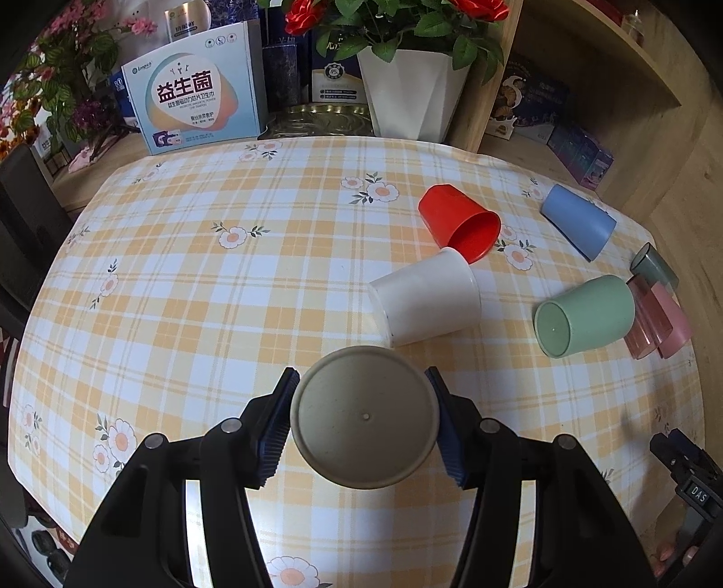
### How far does the flower pot at (414,97) lie from the point of view of this shot? (Unit: cm) Reply in plain English.
Looking through the camera, the flower pot at (414,97) is about 29.2 cm away.

### How far does the beige cup at (365,416) lie from the point of view of this shot? (Unit: cm) Reply in plain English.
Looking through the camera, the beige cup at (365,416) is about 8.5 cm away.

### How far does the spot at pixel (436,488) lie from the point of view of this shot? (Unit: cm) Reply in plain English.
Looking through the camera, the spot at pixel (436,488) is about 15.4 cm away.

### How far does the spot at pixel (458,257) lie from the point of view of this shot? (Unit: cm) Reply in plain English.
Looking through the camera, the spot at pixel (458,257) is about 17.6 cm away.

### How far does the spot at pixel (320,178) lie from the point of view of this shot? (Unit: cm) Reply in plain English.
Looking through the camera, the spot at pixel (320,178) is about 30.6 cm away.

